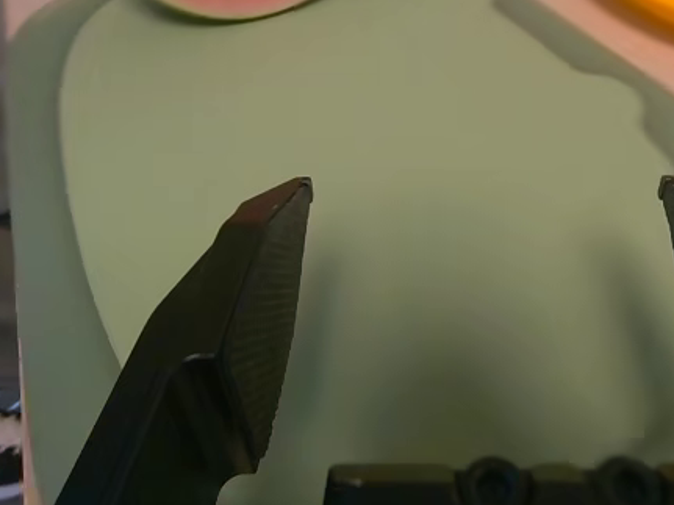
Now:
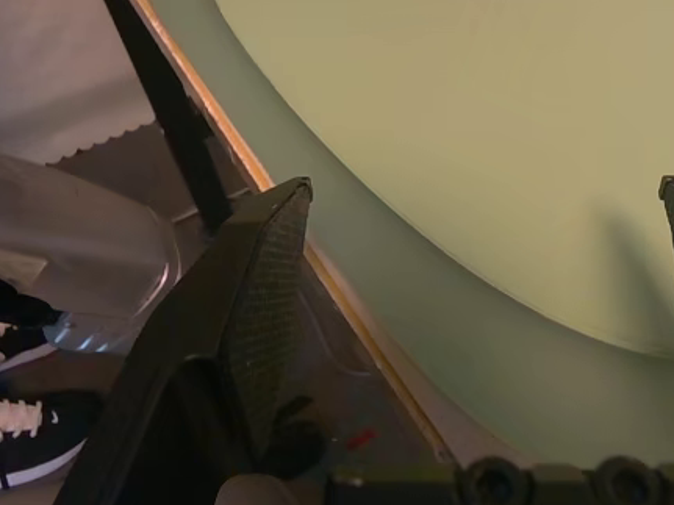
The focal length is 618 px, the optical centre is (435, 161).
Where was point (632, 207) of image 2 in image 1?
[356, 347]
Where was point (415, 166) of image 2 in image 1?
[160, 282]
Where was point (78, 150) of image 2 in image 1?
hidden
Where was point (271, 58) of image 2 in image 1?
[84, 150]
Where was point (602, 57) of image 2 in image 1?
[407, 167]
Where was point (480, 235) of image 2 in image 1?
hidden
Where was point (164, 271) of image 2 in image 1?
hidden
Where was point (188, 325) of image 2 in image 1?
on the gripper
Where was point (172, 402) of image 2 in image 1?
on the gripper
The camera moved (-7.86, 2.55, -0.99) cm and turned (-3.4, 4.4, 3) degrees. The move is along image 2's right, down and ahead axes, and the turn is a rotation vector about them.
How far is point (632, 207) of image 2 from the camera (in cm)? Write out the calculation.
Match in image 1: (356, 347)
Lens distortion: small
Corrected for the turn = (356, 347) rotated by (3.4, -4.4, -3) degrees = (318, 315)
Disparity in x = 318 − 632 = -314 px
Pixels from centre = 318 − 435 = -117 px
Depth = (focal length × move right − pixels from centre × move ahead) ÷ disparity = (618 × (-7.86) − (-117) × (-0.99)) ÷ (-314) = (-4857.48 − 115.83) ÷ (-314) = -4973.31 ÷ (-314) = 15.8 cm
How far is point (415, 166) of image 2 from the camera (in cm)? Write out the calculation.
Match in image 1: (160, 282)
Lens distortion: small
Corrected for the turn = (160, 282) rotated by (3.4, -4.4, -3) degrees = (110, 264)
Disparity in x = 110 − 415 = -305 px
Pixels from centre = 110 − 435 = -325 px
Depth = (focal length × move right − pixels from centre × move ahead) ÷ disparity = (618 × (-7.86) − (-325) × (-0.99)) ÷ (-305) = (-4857.48 − 321.75) ÷ (-305) = -5179.23 ÷ (-305) = 17.0 cm
